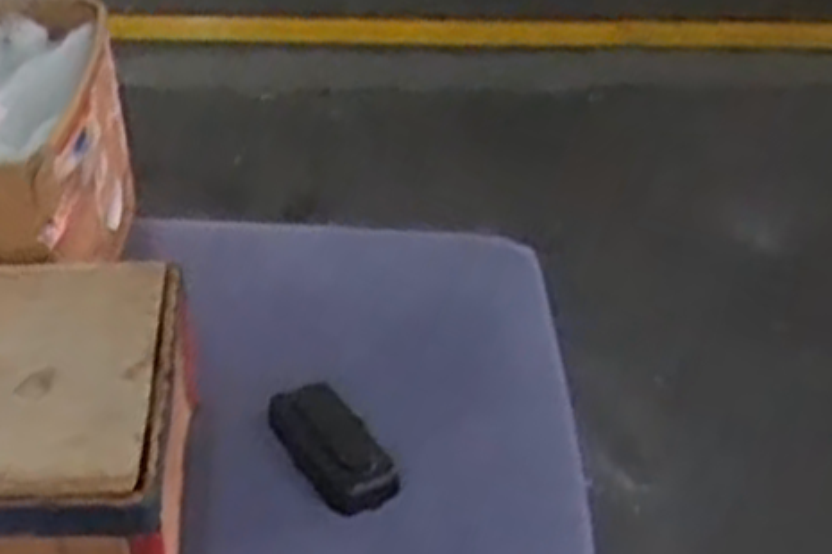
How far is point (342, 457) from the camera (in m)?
0.94
